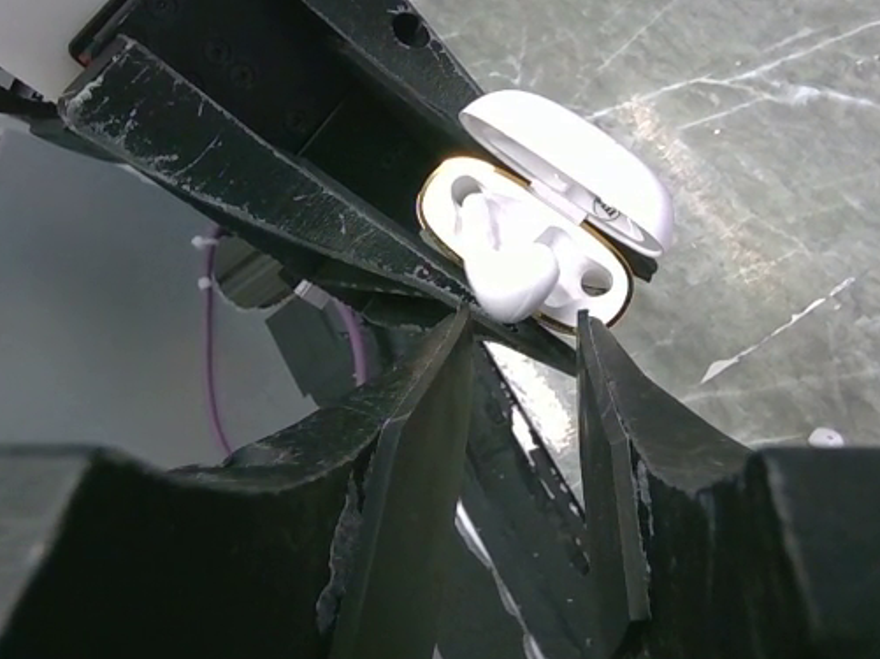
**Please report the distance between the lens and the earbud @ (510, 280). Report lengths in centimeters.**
14.1 cm

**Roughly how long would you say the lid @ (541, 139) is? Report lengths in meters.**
0.049 m

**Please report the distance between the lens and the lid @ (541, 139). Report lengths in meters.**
0.143 m

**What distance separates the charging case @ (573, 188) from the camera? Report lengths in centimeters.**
15.1 cm

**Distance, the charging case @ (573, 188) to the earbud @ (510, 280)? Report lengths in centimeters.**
2.6 cm

